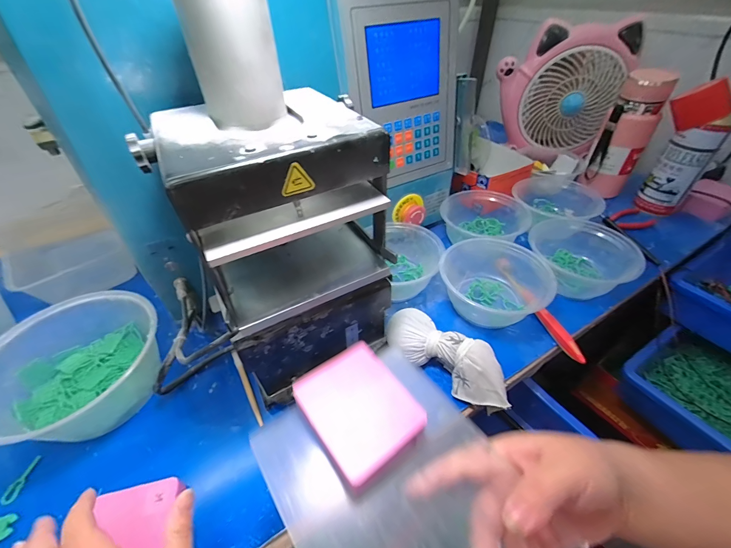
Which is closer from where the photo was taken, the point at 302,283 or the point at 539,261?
the point at 302,283

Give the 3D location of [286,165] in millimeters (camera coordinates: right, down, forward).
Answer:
(-48, -66, 190)

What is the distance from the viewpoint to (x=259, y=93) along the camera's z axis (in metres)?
0.22

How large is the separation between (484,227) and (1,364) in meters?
0.65

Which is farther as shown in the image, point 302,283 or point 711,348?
point 711,348

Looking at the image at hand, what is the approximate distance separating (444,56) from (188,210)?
39.0 cm

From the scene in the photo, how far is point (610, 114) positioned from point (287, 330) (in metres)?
0.64

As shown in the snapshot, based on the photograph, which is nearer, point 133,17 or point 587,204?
point 133,17

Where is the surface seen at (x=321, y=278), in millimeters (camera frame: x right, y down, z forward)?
(-39, 4, 278)

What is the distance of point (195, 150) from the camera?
19.2cm

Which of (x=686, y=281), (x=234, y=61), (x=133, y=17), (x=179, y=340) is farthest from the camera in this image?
(x=686, y=281)

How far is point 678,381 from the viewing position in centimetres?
50.3

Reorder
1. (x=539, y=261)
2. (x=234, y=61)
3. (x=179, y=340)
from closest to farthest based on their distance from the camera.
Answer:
(x=234, y=61), (x=179, y=340), (x=539, y=261)

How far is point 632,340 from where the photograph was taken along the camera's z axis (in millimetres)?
559

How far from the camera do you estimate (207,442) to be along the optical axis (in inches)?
12.62

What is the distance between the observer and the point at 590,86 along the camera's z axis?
0.58 meters

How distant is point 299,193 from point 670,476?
327mm

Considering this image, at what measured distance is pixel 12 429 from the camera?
0.30m

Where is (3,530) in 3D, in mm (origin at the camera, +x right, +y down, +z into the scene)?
(-313, 222, 271)

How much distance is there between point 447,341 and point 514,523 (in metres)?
0.18

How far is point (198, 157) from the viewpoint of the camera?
18.4 centimetres

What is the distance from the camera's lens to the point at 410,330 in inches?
13.86

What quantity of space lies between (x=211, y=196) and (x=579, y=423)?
0.46 m
